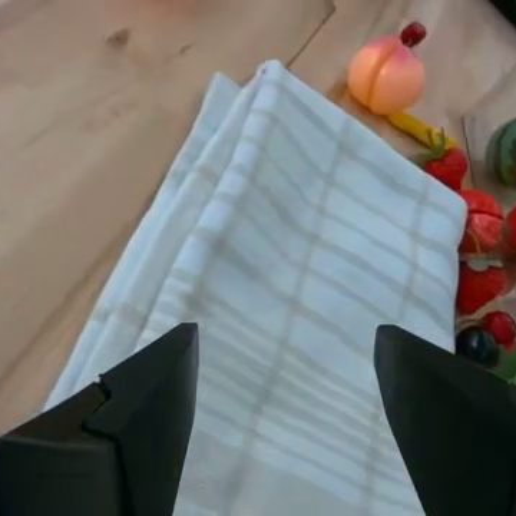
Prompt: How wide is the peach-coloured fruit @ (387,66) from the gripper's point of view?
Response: Approximately 5.4 cm.

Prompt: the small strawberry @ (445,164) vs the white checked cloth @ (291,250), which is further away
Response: the small strawberry

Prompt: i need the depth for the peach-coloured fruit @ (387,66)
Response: The depth is 32.3 cm.

